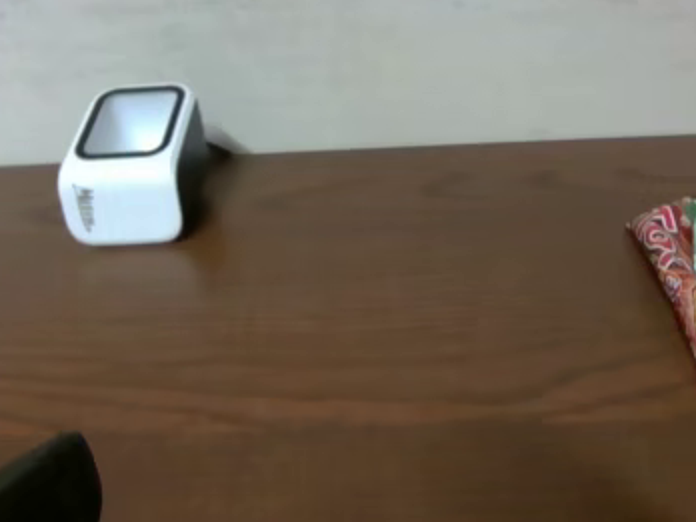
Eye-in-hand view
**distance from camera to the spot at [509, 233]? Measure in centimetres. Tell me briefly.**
Around 46.4 cm.

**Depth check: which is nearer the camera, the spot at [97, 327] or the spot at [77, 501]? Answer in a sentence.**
The closer one is the spot at [77, 501].

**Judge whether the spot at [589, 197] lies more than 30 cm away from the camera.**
yes

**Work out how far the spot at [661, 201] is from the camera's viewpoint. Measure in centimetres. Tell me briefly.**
Approximately 48.0 cm.

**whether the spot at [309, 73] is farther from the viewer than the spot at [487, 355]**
yes

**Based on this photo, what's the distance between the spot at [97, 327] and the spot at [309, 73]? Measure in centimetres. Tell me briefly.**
Around 29.4 cm, point to point.

